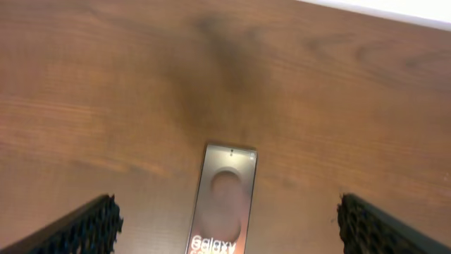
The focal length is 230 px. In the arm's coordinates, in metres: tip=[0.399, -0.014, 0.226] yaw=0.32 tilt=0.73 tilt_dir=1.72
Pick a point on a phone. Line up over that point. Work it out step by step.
Phone: pixel (227, 197)
Where the gripper would land: (200, 194)
Gap right in the image: about 0.038 m
Gap up in the image: about -0.004 m
Image right, in the arm's axes = (cos(yaw), sin(yaw)) = (cos(0.32), sin(0.32)) = (0.949, 0.315)
Image up, in the arm's axes = (-sin(yaw), cos(yaw)) = (-0.315, 0.949)
Move = gap right * image right + gap up * image up = 0.038 * (0.949, 0.315) + (-0.004) * (-0.315, 0.949) = (0.037, 0.008) m
New position = tip + move = (0.399, -0.014) + (0.037, 0.008) = (0.436, -0.006) m
Length of the move = sqrt(0.037^2 + 0.008^2) = 0.038 m
Already lined up (within 0.02 m)? 0.038 >= 0.02, so no
